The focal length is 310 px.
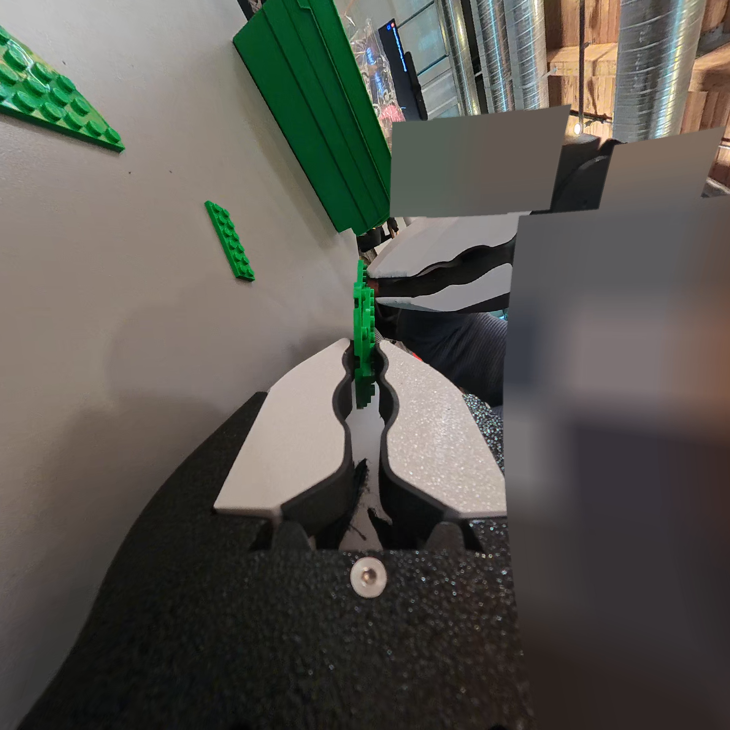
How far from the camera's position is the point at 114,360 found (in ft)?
0.320

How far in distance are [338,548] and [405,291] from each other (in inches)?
5.74

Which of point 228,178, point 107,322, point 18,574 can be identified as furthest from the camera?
point 228,178

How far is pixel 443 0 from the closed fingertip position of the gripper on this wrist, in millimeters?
7465

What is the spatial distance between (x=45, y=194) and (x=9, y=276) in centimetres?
3.7

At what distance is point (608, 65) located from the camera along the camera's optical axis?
2.926 m

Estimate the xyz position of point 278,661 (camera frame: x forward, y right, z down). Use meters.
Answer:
(0.041, -0.012, 0.040)

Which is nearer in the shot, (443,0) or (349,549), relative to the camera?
(349,549)

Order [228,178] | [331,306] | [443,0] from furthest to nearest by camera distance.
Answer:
[443,0]
[331,306]
[228,178]

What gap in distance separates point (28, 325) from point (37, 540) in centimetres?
5.3

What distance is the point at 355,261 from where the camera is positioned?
0.594m

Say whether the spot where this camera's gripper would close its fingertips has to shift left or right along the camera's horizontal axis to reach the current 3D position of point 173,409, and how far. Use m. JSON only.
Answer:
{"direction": "left", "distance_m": 0.069}

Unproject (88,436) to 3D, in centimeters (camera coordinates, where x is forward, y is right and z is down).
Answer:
(8.3, -7.5, 1.9)

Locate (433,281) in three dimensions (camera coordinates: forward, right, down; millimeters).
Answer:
(174, 39, -47)

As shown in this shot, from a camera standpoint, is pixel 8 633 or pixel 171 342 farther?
pixel 171 342

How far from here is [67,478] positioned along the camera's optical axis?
0.076 metres

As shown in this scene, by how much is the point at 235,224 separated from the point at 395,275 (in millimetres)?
124

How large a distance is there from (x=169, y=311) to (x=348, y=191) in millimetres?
447

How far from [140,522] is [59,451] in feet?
0.120

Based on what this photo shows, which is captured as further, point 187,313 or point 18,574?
point 187,313

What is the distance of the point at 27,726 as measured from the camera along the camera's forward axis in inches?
1.52

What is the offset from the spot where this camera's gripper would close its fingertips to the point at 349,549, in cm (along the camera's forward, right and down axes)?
(3.6, -0.9, 11.7)

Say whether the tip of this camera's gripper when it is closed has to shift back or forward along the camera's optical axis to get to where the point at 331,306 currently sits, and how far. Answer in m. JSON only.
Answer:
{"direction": "forward", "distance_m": 0.194}

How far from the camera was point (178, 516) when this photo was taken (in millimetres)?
62

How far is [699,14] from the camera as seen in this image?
1.754 metres

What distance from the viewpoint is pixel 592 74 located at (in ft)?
10.441

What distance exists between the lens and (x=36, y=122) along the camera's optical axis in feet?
0.340
